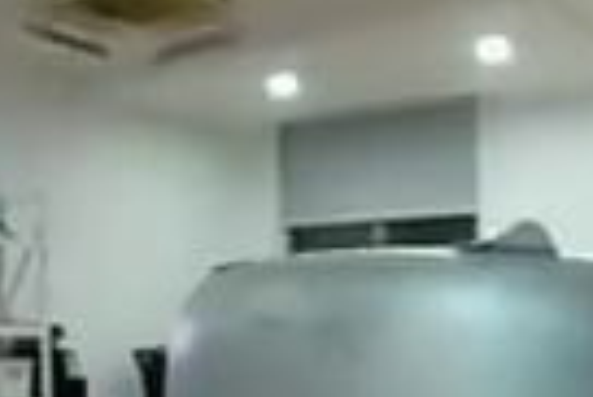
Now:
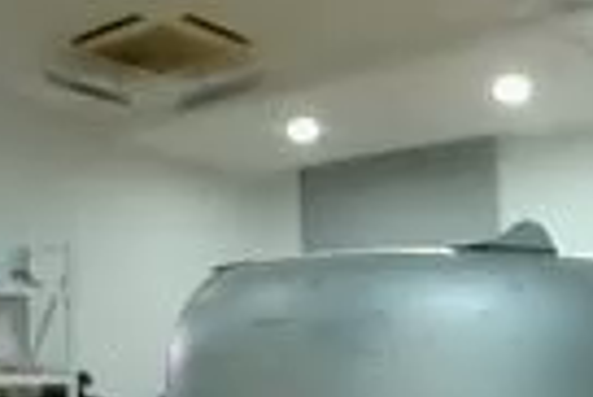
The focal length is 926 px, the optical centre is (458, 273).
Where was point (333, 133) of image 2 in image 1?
[313, 88]
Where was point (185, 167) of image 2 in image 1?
[163, 120]
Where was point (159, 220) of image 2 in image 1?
[136, 171]
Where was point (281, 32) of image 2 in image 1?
out of view
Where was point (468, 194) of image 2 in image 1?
[447, 152]
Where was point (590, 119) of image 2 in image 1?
[570, 83]
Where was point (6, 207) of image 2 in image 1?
out of view
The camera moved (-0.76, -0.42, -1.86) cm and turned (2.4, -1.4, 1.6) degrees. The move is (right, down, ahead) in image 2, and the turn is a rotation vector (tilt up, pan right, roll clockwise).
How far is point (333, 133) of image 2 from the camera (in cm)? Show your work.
Match in image 1: (313, 88)
Lens distortion: small
Corrected for the turn = (313, 88) rotated by (-2.4, 1.4, -1.6) degrees = (333, 132)
Disparity in y = 132 − 133 = -1 px, too small to triangulate
Depth ≈ 567.2 cm
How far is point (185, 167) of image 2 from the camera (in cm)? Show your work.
Match in image 1: (163, 120)
Lens distortion: too large to triangulate
Depth ≈ 597.9 cm
